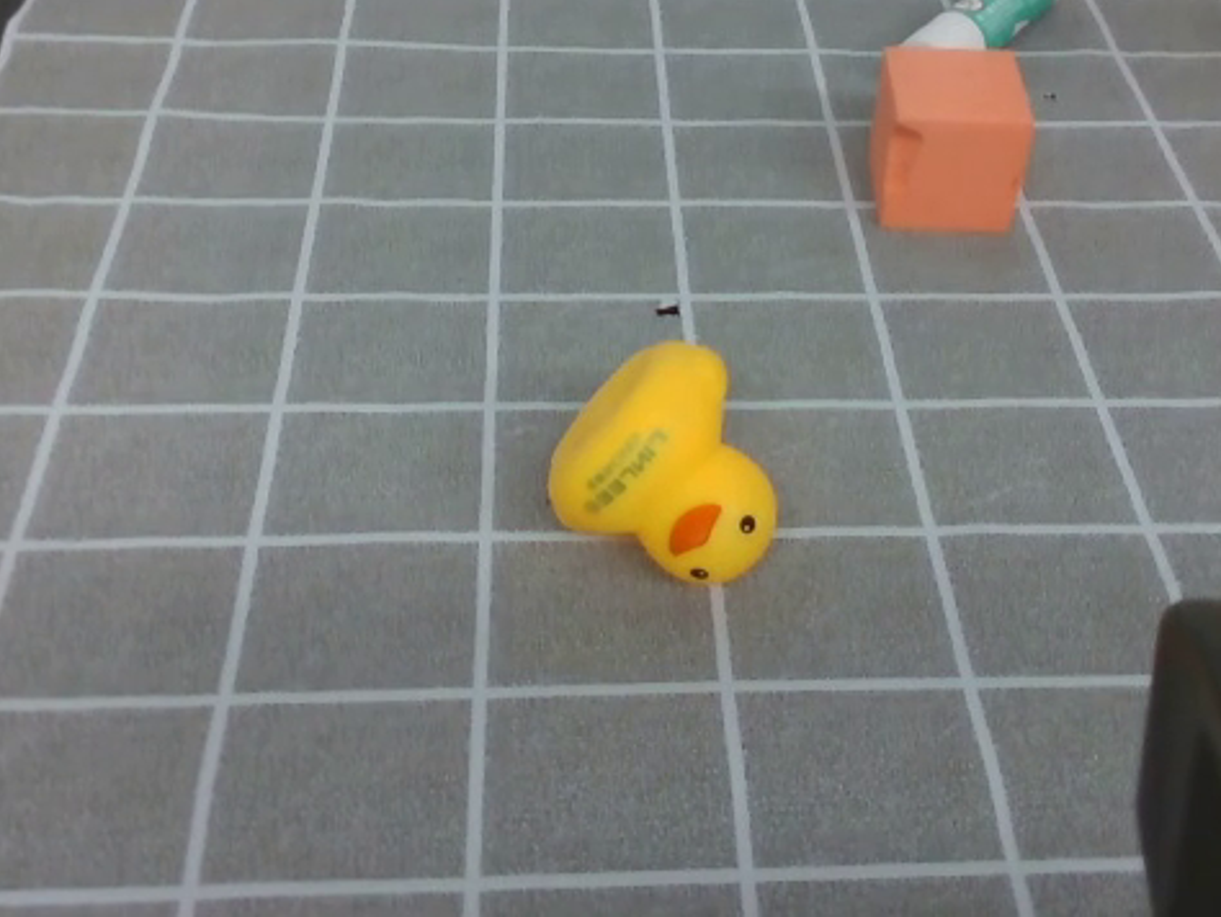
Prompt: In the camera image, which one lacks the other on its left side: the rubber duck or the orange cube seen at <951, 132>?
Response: the rubber duck

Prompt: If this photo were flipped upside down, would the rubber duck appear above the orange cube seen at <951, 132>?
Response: yes

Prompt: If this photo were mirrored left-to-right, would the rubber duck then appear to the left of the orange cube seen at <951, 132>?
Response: no

